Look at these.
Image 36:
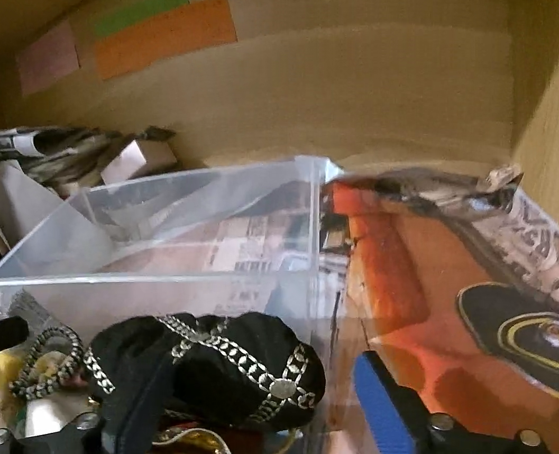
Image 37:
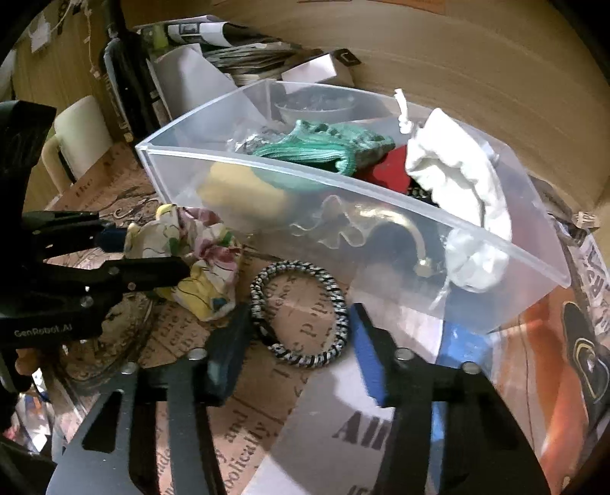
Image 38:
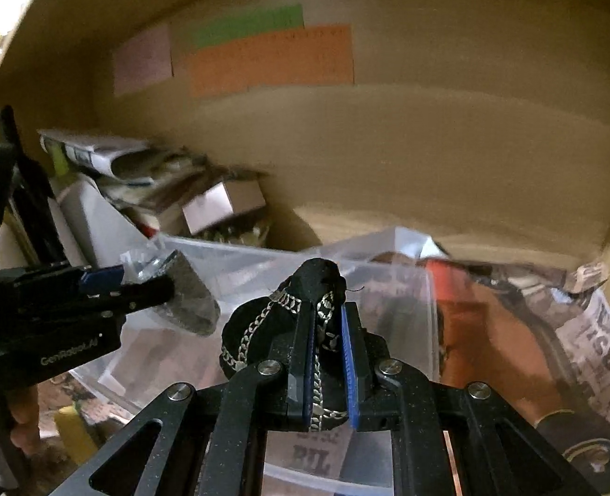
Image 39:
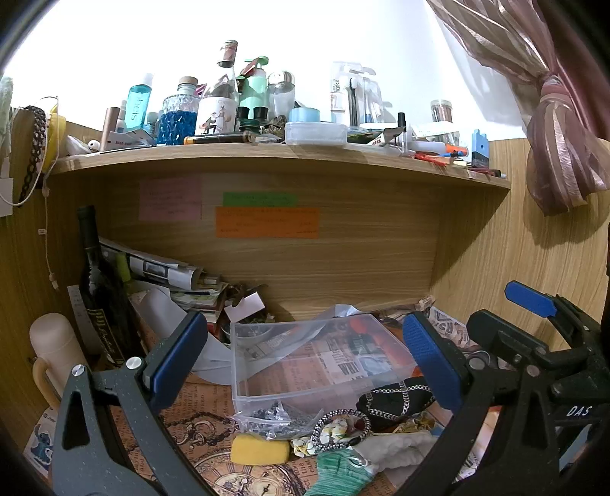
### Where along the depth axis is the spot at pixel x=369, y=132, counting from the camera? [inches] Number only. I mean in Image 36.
14.3

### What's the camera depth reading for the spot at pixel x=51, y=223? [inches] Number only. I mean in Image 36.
10.4

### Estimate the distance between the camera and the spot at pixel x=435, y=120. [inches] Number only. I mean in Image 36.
13.1

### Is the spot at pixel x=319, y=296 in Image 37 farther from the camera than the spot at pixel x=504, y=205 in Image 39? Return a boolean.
False

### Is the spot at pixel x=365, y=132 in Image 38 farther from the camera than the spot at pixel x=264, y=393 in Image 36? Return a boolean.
True

